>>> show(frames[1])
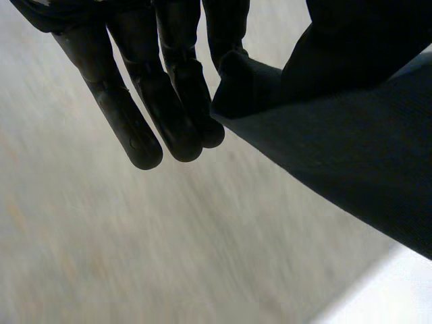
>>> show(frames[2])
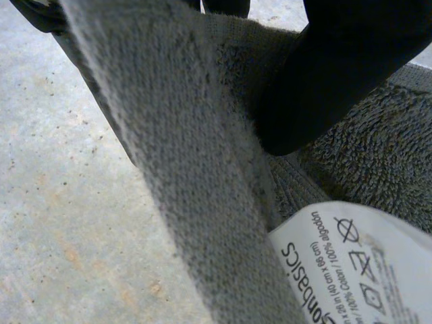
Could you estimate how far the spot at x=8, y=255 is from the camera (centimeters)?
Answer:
Seen from the camera, the spot at x=8, y=255 lies at a depth of 58 centimetres.
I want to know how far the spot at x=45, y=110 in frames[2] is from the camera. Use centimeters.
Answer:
Looking through the camera, the spot at x=45, y=110 in frames[2] is about 71 centimetres away.
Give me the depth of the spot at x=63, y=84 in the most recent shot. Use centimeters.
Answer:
The distance between the lens and the spot at x=63, y=84 in the most recent shot is 74 centimetres.
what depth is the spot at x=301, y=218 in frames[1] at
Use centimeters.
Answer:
The camera is separated from the spot at x=301, y=218 in frames[1] by 70 centimetres.
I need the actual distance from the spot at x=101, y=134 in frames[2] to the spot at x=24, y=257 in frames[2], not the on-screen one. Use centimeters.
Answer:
The distance separating the spot at x=101, y=134 in frames[2] and the spot at x=24, y=257 in frames[2] is roughly 33 centimetres.
